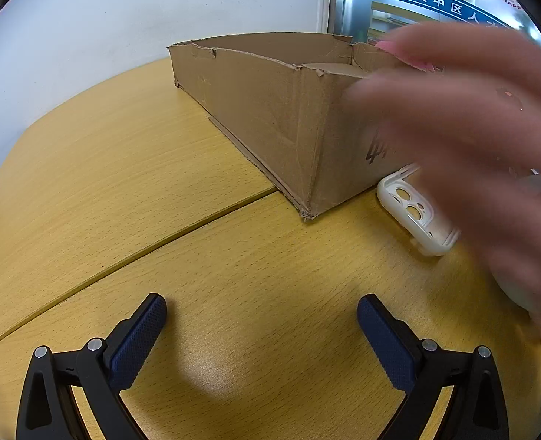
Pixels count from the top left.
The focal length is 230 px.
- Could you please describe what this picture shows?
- A gripper's two dark fingers reach over a light wooden surface, with an open cardboard box, a white item with round holes and a blurry hand near the top and right.
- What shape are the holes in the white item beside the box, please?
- Roughly round.
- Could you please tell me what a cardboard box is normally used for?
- Storing or carrying things.
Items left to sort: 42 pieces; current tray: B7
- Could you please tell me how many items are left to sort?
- There are 42 pieces left to sort.
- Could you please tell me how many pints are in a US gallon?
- There are 8 US pints in a US gallon.
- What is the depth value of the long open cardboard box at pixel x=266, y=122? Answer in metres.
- About 0.137 m
